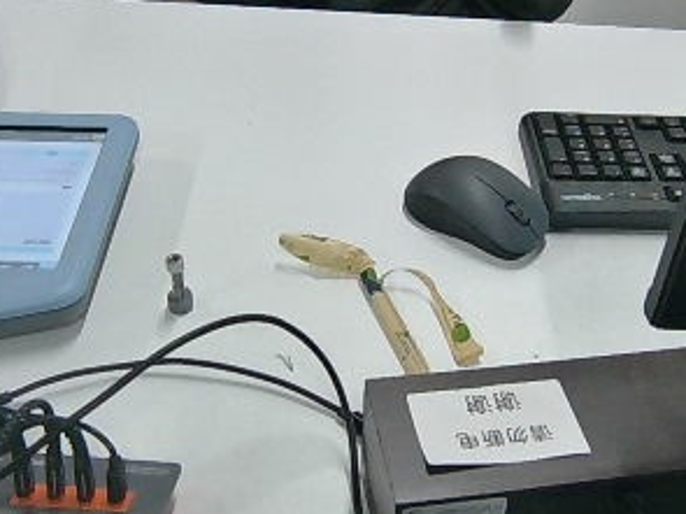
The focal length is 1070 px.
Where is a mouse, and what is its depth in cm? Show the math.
Position in the image: (475, 201)
Edges: (416, 176), (547, 231)
Size in pixels = √((547 - 416)² + (231 - 176)²) = 142 px
Actual size ≈ 9.9 cm
Distance from the camera = focal length × actual size / size in pixels = 1070 × 9.9 / 142 = 74.6 cm
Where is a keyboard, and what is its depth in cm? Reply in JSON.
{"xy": [603, 170], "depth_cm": 79.3}
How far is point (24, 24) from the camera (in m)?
0.986
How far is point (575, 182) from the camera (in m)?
0.781
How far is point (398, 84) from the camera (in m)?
0.922
